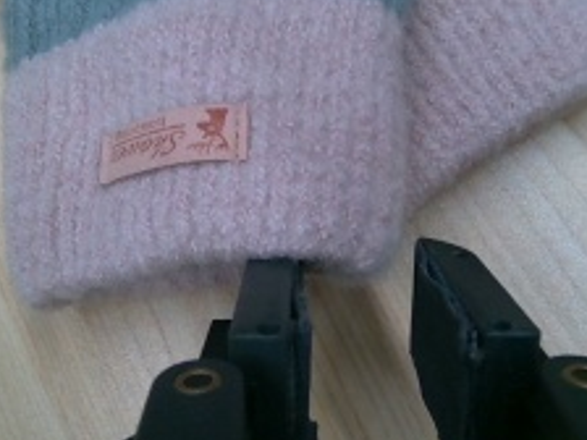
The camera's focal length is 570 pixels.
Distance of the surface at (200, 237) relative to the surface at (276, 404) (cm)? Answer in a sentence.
As the crow flies, the surface at (276, 404) to the surface at (200, 237) is 4.4 centimetres.
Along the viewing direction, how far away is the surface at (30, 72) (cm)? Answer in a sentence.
The camera sees the surface at (30, 72) at a depth of 12.6 centimetres.
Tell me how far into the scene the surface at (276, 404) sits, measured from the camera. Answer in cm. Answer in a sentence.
The camera is separated from the surface at (276, 404) by 7.0 centimetres.
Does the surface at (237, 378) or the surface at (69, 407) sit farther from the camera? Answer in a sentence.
Comparing the surface at (237, 378) with the surface at (69, 407), the object at greater depth is the surface at (69, 407).
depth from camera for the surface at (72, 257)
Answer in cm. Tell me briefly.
The surface at (72, 257) is at a depth of 11.5 centimetres.
